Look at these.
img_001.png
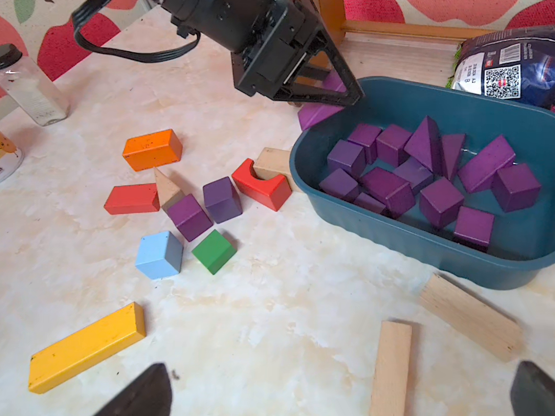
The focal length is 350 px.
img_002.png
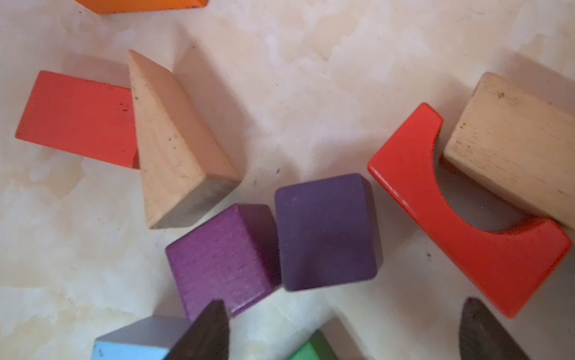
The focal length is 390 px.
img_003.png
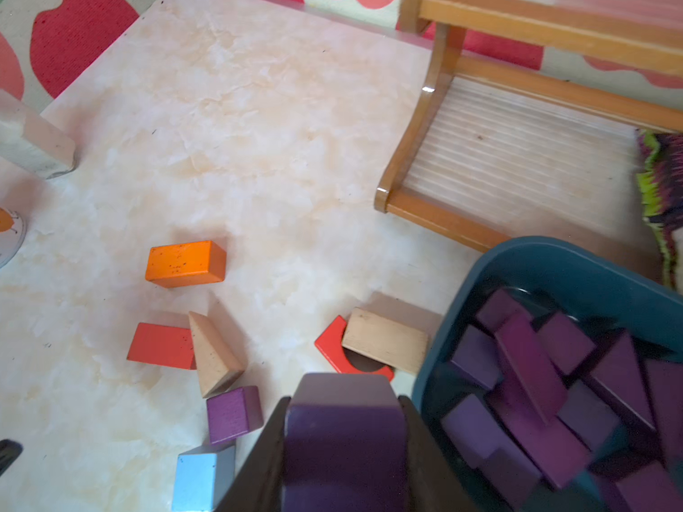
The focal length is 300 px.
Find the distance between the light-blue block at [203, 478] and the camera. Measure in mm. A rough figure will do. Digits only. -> 211
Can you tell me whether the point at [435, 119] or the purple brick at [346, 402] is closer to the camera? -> purple brick at [346, 402]
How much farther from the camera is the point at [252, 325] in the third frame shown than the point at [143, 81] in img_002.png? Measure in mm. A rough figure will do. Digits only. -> 121
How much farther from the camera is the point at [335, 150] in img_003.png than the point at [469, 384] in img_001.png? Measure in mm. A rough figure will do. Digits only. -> 77
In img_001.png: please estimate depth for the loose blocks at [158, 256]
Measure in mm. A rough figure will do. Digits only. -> 359
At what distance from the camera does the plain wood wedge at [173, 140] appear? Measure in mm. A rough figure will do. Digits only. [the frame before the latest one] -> 144
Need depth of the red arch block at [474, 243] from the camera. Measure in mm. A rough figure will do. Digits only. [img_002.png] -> 114
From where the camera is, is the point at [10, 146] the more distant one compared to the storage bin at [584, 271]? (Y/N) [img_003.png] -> Y
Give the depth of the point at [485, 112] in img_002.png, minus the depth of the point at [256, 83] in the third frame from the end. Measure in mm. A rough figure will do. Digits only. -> -131
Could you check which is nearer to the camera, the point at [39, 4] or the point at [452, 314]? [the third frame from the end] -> point at [452, 314]
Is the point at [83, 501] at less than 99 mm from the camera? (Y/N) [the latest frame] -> N
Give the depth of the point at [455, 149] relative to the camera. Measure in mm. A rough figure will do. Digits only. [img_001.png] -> 326
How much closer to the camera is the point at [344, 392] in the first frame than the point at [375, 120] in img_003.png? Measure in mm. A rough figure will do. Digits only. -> 58
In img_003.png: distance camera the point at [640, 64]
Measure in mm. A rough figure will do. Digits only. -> 131
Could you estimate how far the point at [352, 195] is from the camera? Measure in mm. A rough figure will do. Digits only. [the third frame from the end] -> 341
